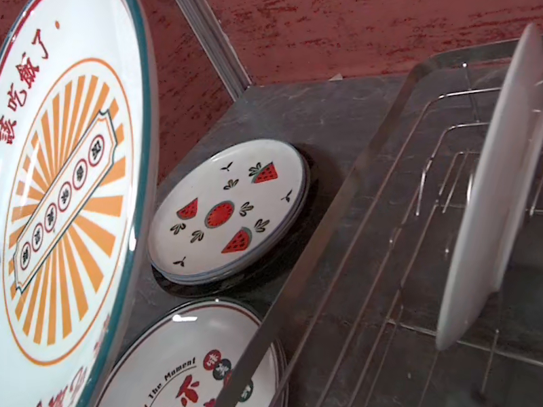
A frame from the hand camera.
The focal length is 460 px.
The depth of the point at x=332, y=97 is 66.7cm.
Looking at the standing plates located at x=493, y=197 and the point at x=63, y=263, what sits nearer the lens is the point at x=63, y=263.
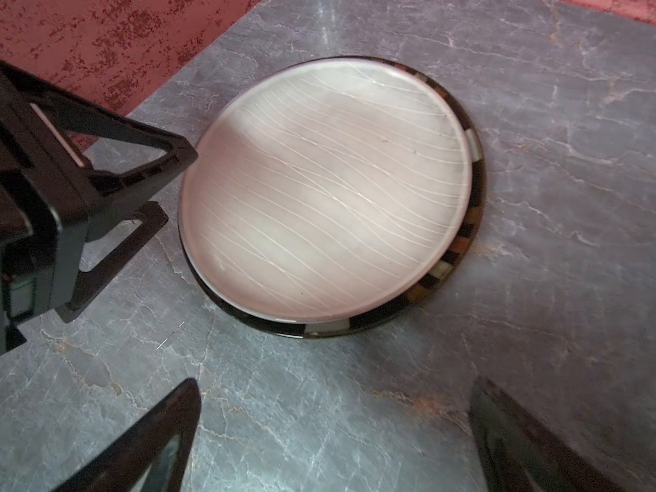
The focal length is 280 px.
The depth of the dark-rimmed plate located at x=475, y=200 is 17.2cm.
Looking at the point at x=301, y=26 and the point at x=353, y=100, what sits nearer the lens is the point at x=353, y=100.
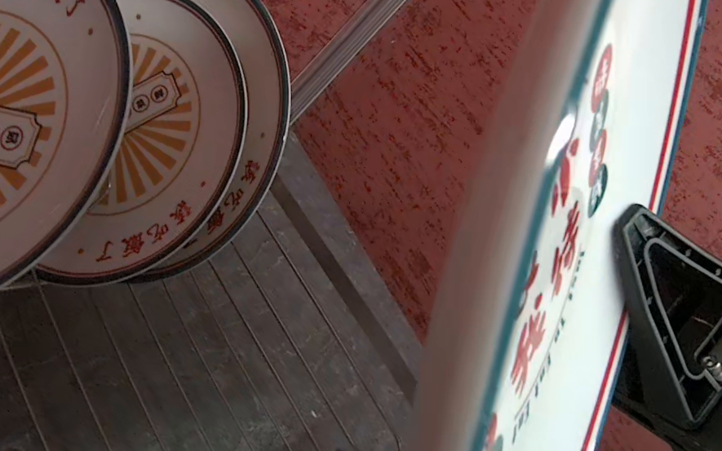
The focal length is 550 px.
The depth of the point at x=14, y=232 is 25.2cm.
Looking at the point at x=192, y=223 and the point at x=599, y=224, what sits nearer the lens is the point at x=599, y=224.
